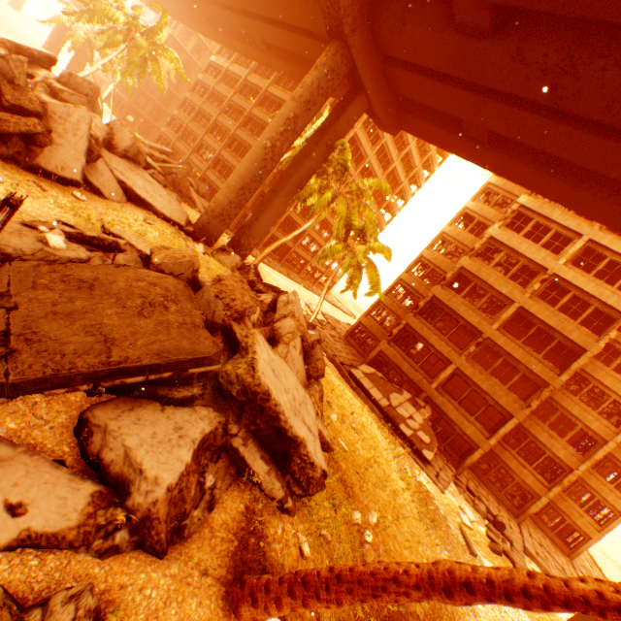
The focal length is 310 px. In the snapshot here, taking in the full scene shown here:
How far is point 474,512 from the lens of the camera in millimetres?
18188

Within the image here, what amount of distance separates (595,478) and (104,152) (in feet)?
133

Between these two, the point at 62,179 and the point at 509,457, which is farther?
the point at 509,457

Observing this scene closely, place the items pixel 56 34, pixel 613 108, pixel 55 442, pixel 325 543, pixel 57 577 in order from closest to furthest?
pixel 57 577 → pixel 55 442 → pixel 325 543 → pixel 613 108 → pixel 56 34

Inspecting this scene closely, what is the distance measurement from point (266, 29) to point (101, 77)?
5476 centimetres

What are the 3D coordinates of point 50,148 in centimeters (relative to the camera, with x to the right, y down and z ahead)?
(-937, -583, 1121)

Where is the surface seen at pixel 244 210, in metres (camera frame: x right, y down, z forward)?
(-7.16, -10.83, 33.47)

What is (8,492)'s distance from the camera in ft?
11.3

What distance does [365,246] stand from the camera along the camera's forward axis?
18.3m

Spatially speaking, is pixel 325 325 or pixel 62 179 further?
pixel 325 325

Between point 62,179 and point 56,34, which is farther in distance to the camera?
point 56,34

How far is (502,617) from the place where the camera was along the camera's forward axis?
39.9 ft

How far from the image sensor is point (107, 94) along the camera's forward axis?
4628 cm

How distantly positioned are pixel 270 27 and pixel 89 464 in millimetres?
31960

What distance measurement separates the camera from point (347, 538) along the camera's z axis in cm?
775

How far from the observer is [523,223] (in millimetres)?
25422

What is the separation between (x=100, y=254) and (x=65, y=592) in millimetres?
6954

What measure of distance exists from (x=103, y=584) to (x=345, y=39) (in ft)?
71.3

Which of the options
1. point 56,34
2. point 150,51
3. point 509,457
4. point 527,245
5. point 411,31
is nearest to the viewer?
point 411,31

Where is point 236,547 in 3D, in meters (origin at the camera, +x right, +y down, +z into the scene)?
(-1.14, 3.65, 4.78)

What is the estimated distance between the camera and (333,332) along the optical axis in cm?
3088

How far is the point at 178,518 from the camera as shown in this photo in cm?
433

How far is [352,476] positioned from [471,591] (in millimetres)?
6629
